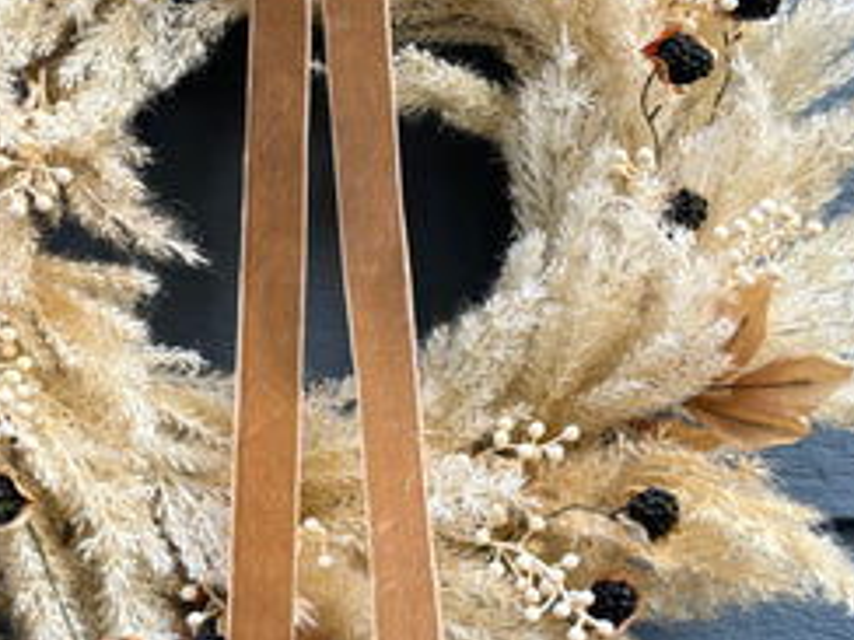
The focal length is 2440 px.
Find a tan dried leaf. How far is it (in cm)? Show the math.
Pixel: (771, 400)
Edges: (698, 421), (848, 372)
Size in the image = √((848 - 698)² + (421 - 372)²) = 158 px
True size ≈ 5.2 cm
Depth = focal length × true size / size in the image = 2440 × 5.2 / 158 = 80.3 cm
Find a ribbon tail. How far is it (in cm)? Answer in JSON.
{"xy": [267, 414], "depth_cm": 79.0}
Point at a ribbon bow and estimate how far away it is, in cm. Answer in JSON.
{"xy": [372, 375], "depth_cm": 79.6}
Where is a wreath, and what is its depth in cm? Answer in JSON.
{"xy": [404, 463], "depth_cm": 78.7}
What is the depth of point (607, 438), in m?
0.821
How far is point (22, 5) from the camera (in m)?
0.808
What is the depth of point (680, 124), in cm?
83.3
